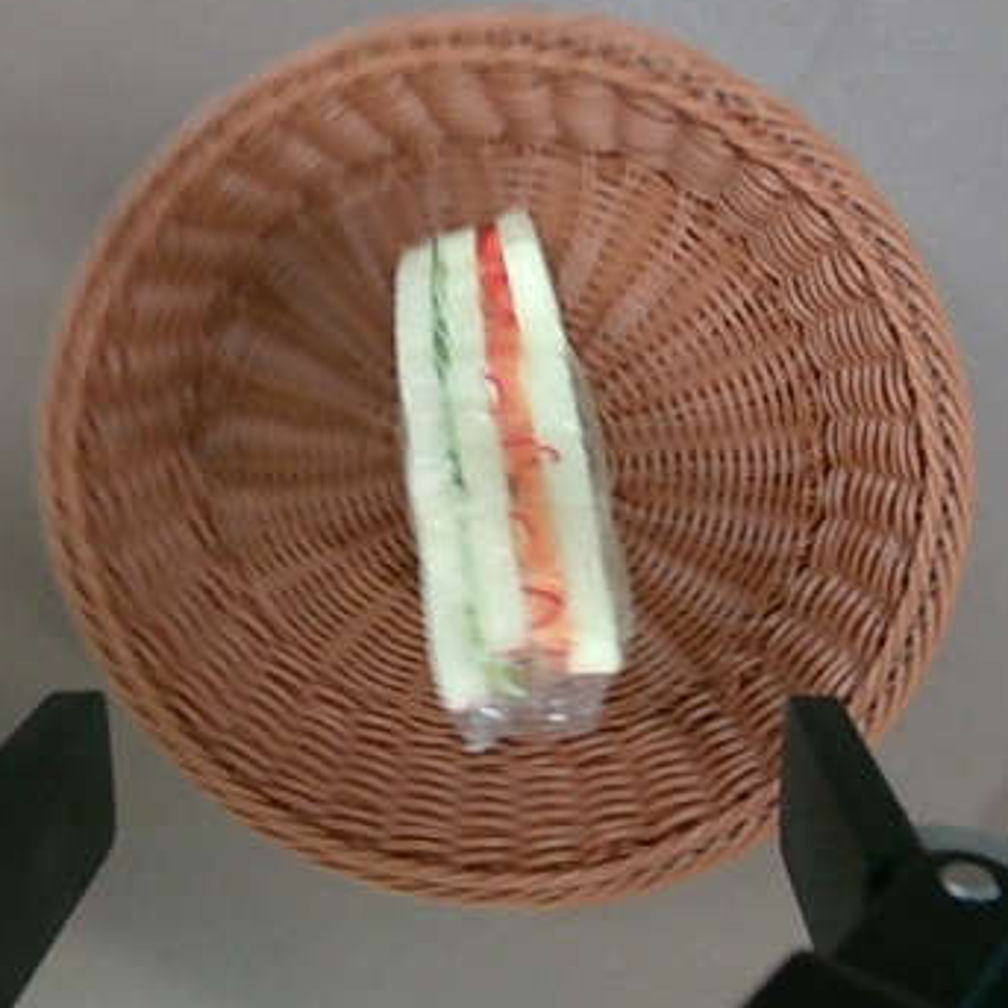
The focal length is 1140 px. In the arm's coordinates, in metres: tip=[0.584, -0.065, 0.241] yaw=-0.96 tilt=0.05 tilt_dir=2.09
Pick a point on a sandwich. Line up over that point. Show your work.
Sandwich: at (506, 480)
Spot straight below the gripper: (521, 449)
Error right in the picture ≈ -0.004 m
Error up in the picture ≈ -0.007 m
Picture right, in the arm's axes = (cos(yaw), sin(yaw)) = (cos(-0.96), sin(-0.96)) = (0.574, -0.819)
Picture up, in the arm's axes = (-sin(yaw), cos(yaw)) = (0.819, 0.574)
Move = error right * picture right + error up * picture up = -0.004 * (0.574, -0.819) + (-0.007) * (0.819, 0.574) = (-0.008, -0.001) m
Goal = tip + move = (0.584, -0.065) + (-0.008, -0.001) = (0.576, -0.066) m
Distance to move = sqrt((-0.008)^2 + (-0.001)^2) = 0.008 m
Lined up already (within 0.02 m)? 0.008 < 0.02, so yes
